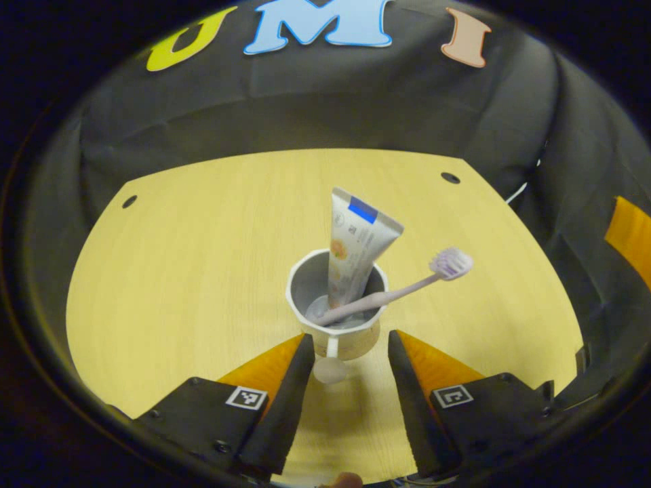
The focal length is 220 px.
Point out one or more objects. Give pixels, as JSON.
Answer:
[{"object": "toothpaste", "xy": [352, 245]}]

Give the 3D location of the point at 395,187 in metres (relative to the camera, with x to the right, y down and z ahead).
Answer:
(0.142, -0.135, 0.420)

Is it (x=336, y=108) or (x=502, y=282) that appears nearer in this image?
(x=502, y=282)

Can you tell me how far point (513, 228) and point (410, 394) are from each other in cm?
52.9

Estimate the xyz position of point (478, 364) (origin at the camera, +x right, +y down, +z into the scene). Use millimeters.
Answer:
(205, 192, 198)

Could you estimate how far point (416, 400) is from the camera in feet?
0.208

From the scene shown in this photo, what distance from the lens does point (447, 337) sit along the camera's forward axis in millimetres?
235

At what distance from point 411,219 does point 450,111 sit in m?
0.387

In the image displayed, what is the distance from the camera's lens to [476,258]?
12.55 inches

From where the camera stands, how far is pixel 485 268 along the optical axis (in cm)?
30.7

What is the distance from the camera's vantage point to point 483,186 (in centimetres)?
46.7

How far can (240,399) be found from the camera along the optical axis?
0.057m

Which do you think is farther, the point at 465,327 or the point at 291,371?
the point at 465,327

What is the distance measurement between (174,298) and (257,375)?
0.913 ft

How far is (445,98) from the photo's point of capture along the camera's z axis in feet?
1.225

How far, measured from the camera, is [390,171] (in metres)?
0.462

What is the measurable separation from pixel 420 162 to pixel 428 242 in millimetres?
312

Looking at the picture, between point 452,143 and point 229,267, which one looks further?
point 452,143
